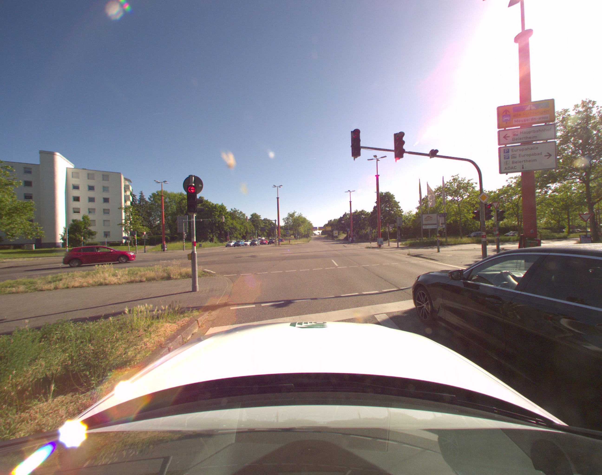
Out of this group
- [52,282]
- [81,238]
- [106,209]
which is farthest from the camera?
[106,209]

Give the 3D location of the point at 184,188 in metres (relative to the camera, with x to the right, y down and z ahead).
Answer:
(-3.73, -1.46, 6.95)

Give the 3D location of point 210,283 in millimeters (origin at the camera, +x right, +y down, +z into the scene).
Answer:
(-3332, 1657, 7932)

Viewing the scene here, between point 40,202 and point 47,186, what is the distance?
18.0 feet

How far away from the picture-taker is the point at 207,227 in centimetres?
6314

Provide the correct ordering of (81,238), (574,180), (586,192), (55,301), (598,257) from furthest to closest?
(81,238) > (574,180) > (586,192) > (55,301) > (598,257)

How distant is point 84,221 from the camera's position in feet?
148

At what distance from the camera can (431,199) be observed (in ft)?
119

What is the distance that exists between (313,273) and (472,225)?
82.0m

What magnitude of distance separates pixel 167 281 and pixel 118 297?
239cm

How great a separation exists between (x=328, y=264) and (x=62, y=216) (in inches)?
2606

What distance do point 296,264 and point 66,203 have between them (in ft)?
220

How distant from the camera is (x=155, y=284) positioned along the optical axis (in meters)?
8.12

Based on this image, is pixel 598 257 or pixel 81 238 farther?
pixel 81 238

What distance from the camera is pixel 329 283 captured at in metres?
7.61

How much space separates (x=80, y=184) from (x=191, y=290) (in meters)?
69.3

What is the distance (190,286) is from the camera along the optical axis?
7.63m

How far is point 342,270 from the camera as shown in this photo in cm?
1060

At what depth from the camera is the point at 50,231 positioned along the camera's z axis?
47.6 meters

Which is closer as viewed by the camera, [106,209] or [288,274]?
[288,274]

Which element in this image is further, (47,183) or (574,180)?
(47,183)

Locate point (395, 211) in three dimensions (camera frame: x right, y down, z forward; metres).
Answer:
(25.58, -6.91, 63.80)

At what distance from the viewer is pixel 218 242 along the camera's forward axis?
71572mm
